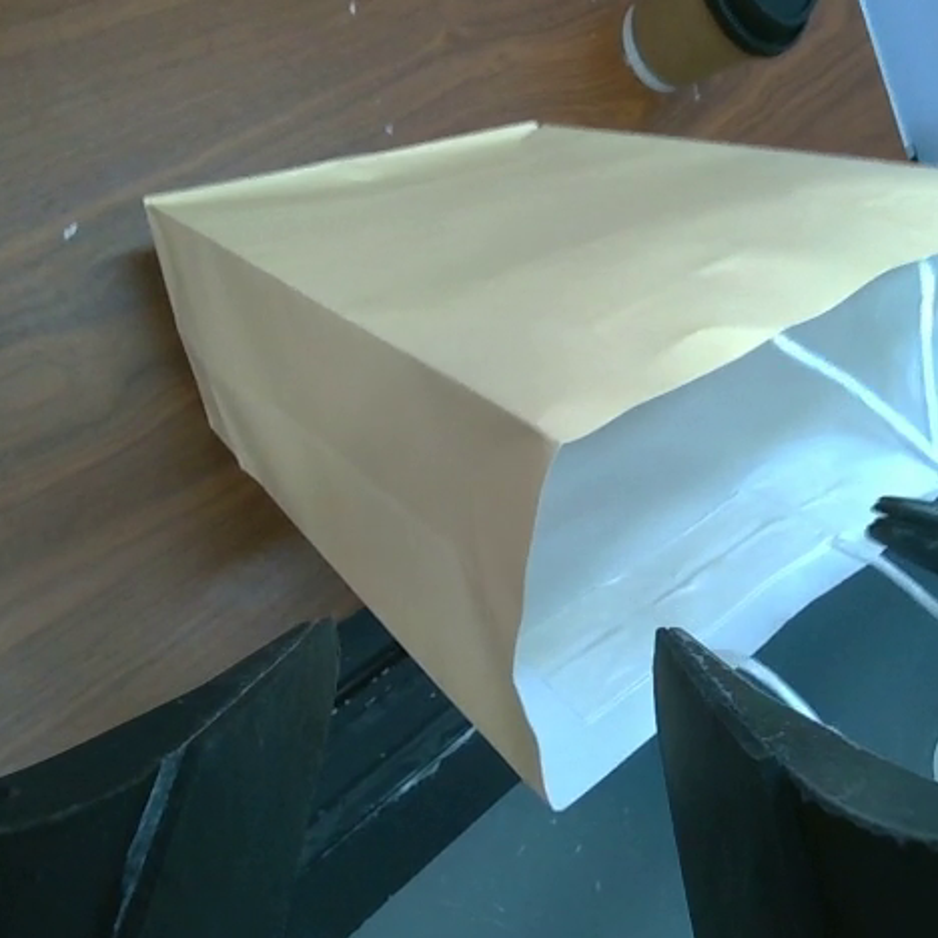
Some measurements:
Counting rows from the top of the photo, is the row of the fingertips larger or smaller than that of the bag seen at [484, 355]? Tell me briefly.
The row number is larger for the fingertips.
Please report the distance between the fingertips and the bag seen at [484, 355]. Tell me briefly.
It's 63 millimeters.
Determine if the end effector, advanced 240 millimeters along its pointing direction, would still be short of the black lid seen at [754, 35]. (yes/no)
yes
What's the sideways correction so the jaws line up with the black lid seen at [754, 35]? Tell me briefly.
I'd say 140 millimeters to the right.
